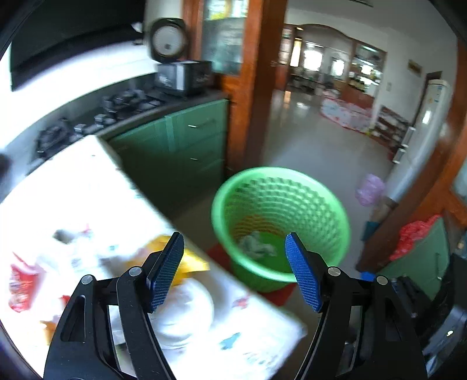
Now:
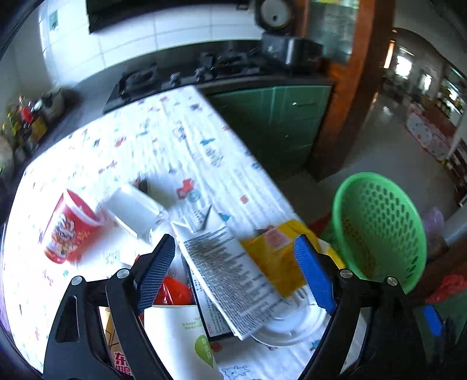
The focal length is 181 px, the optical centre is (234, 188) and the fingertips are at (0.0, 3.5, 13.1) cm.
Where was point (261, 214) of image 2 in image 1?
[143, 237]
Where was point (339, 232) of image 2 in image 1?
[223, 233]
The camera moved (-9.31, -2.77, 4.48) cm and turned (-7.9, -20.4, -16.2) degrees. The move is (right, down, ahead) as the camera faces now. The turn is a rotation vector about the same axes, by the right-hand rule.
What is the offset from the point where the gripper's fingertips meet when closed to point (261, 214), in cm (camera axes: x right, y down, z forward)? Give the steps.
Match in image 1: (143, 237)
Lens distortion: too large to triangulate
Estimated depth: about 24.3 cm
Right of the camera = (x - centre x) * depth / focal length = (261 - 234) * 24.3 / 181 = 3.6 cm
Down from the camera = (y - centre y) * depth / focal length = (214 - 188) * 24.3 / 181 = 3.5 cm
From the fingertips = (right, down, depth) - fingertips = (3.6, 3.5, 24.3) - (0.0, 3.5, 13.1) = (3.6, 0.0, 11.2) cm
Between the fingers? no
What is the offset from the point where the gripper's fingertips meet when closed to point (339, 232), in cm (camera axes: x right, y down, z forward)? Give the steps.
Match in image 1: (223, 233)
Lens distortion: too large to triangulate
Estimated depth: about 23.8 cm
Right of the camera: about 16.1 cm
Down from the camera: about 6.7 cm
From the fingertips = (right, down, depth) - fingertips = (16.1, 6.7, 23.8) - (0.0, 3.5, 13.1) = (16.1, 3.2, 10.7) cm
Between the fingers? no
